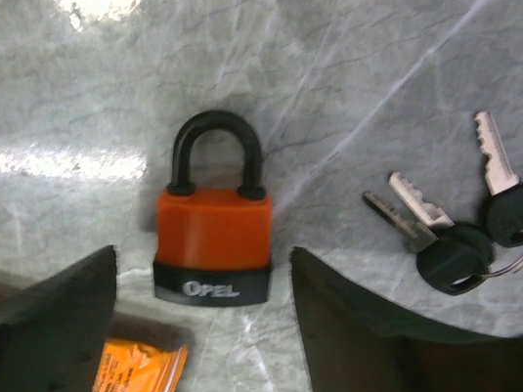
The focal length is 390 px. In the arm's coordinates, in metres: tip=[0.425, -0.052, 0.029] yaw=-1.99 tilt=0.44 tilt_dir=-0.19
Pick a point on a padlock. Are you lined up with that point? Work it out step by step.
Padlock: pixel (213, 256)
Going straight down, the gripper lands at: (203, 253)
Gap right in the image ≈ 0.005 m
Gap up in the image ≈ 0.004 m
Image right, in the arm's axes = (cos(yaw), sin(yaw)) = (cos(-1.99), sin(-1.99)) = (-0.407, -0.913)
Image up, in the arm's axes = (-sin(yaw), cos(yaw)) = (0.913, -0.407)
Move = gap right · image right + gap up · image up = 0.005 · (-0.407, -0.913) + 0.004 · (0.913, -0.407) = (0.002, -0.006) m
Goal = tip + move = (0.425, -0.052) + (0.002, -0.006) = (0.427, -0.058) m
Length of the move = √(0.002² + (-0.006)²) = 0.006 m
Lined up (within 0.02 m)? 0.006 < 0.02, so yes
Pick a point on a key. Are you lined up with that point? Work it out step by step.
Key: pixel (504, 207)
Going straight down, the gripper lands at: (203, 253)
Gap right in the image ≈ 0.109 m
Gap up in the image ≈ 0.021 m
Image right, in the arm's axes = (cos(yaw), sin(yaw)) = (cos(-1.99), sin(-1.99)) = (-0.407, -0.913)
Image up, in the arm's axes = (-sin(yaw), cos(yaw)) = (0.913, -0.407)
Move = gap right · image right + gap up · image up = 0.109 · (-0.407, -0.913) + 0.021 · (0.913, -0.407) = (-0.025, -0.108) m
Goal = tip + move = (0.425, -0.052) + (-0.025, -0.108) = (0.400, -0.160) m
Length of the move = √((-0.025)² + (-0.108)²) = 0.111 m
Lined up (within 0.02 m)? 0.111 ≥ 0.02, so no
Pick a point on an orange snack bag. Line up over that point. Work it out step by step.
Orange snack bag: pixel (137, 378)
Going straight down, the gripper lands at: (203, 253)
Gap right in the image ≈ -0.031 m
Gap up in the image ≈ -0.068 m
Image right, in the arm's axes = (cos(yaw), sin(yaw)) = (cos(-1.99), sin(-1.99)) = (-0.407, -0.913)
Image up, in the arm's axes = (-sin(yaw), cos(yaw)) = (0.913, -0.407)
Move = gap right · image right + gap up · image up = -0.031 · (-0.407, -0.913) + (-0.068) · (0.913, -0.407) = (-0.049, 0.056) m
Goal = tip + move = (0.425, -0.052) + (-0.049, 0.056) = (0.376, 0.004) m
Length of the move = √((-0.049)² + 0.056²) = 0.074 m
Lined up to begin with (within 0.02 m)? 0.074 ≥ 0.02, so no
